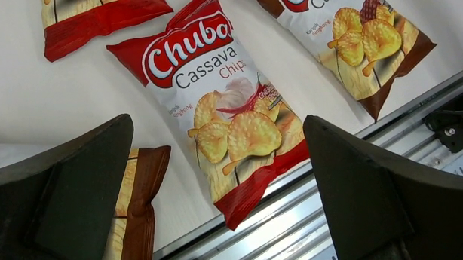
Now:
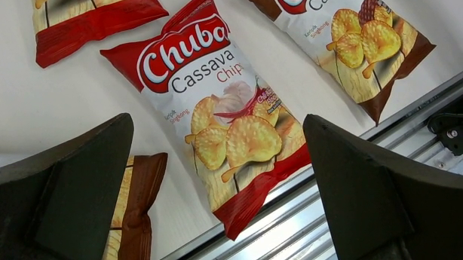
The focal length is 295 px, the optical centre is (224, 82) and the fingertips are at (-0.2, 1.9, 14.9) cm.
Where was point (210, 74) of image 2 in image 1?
[213, 70]
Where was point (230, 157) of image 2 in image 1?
[231, 151]
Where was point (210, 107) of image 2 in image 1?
[213, 102]
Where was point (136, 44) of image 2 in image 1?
[142, 40]
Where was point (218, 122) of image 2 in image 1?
[220, 117]
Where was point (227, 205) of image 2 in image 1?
[227, 197]
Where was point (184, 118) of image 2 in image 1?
[187, 113]
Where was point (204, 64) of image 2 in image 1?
[207, 60]
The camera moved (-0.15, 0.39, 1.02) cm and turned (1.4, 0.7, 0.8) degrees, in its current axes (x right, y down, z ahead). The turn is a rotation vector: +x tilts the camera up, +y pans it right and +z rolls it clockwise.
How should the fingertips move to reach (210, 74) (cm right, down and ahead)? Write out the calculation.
Same point in image 1: (213, 70)
Lens distortion: small
Without the rotation = (213, 70) rotated by (-1.4, -0.7, -0.8) degrees = (209, 77)
Disparity in y = 77 - 74 = 3 px, too small to triangulate
Depth by eye ≈ 34.5 cm
Right of the camera = (x - centre x) · depth / focal length = (210 - 224) · 34.5 / 295 = -1.6 cm
Down from the camera = (y - centre y) · depth / focal length = (74 - 82) · 34.5 / 295 = -0.9 cm
From the fingertips = (right, down, depth) - fingertips = (-1.6, -0.9, 34.5) - (-0.2, 1.9, 14.9) = (-1.4, -2.8, 19.6) cm
Between the fingers? no
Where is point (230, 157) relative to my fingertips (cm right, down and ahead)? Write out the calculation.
Same point in image 1: (231, 151)
Lens distortion: small
Without the rotation = (231, 151) rotated by (-1.4, -0.7, -0.8) degrees = (228, 159)
Disparity in x = 228 - 230 = -2 px, too small to triangulate
Depth by eye ≈ 33.3 cm
Right of the camera = (x - centre x) · depth / focal length = (230 - 224) · 33.3 / 295 = 0.7 cm
Down from the camera = (y - centre y) · depth / focal length = (157 - 82) · 33.3 / 295 = 8.5 cm
From the fingertips = (right, down, depth) - fingertips = (0.7, 8.5, 33.3) - (-0.2, 1.9, 14.9) = (0.9, 6.6, 18.4) cm
Between the fingers? no
